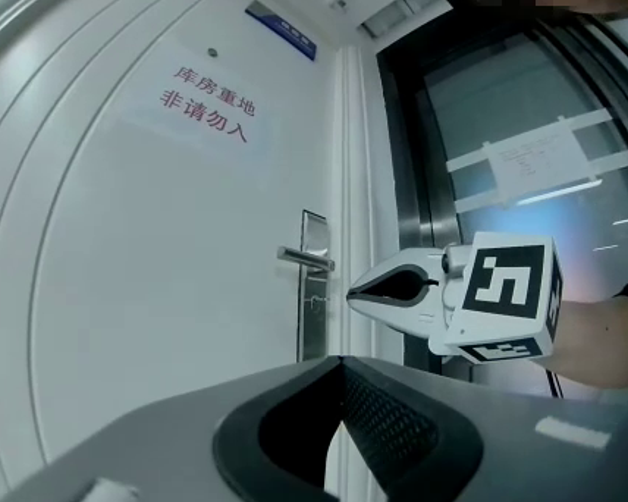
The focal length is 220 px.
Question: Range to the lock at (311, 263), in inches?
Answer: In this image, the depth of the lock at (311, 263) is roughly 16.8 in.

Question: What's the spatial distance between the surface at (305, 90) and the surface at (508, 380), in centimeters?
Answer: The vector from the surface at (305, 90) to the surface at (508, 380) has a length of 109.6 cm.

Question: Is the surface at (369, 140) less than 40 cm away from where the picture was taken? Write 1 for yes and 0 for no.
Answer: 0

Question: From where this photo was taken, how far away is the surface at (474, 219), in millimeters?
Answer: The surface at (474, 219) appears at a camera distance of 657 mm.

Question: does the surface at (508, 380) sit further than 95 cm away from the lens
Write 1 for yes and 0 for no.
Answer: 0

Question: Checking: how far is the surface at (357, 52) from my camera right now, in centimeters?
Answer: The distance between the lens and the surface at (357, 52) is 84.3 cm.

